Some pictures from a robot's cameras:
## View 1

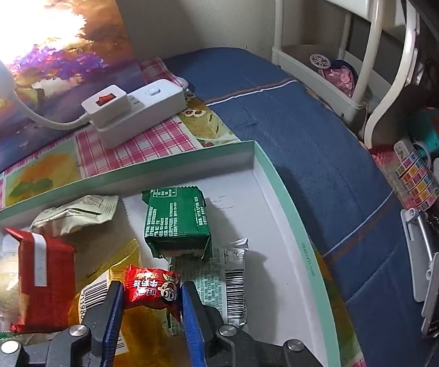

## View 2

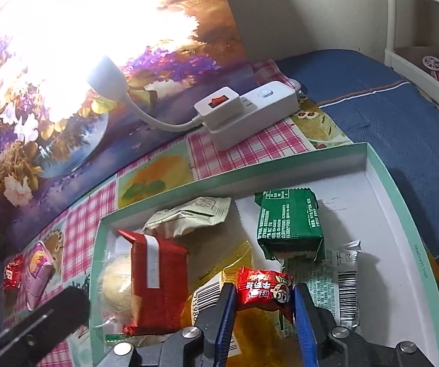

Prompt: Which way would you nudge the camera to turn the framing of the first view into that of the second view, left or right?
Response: left

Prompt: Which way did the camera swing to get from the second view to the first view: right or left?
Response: right

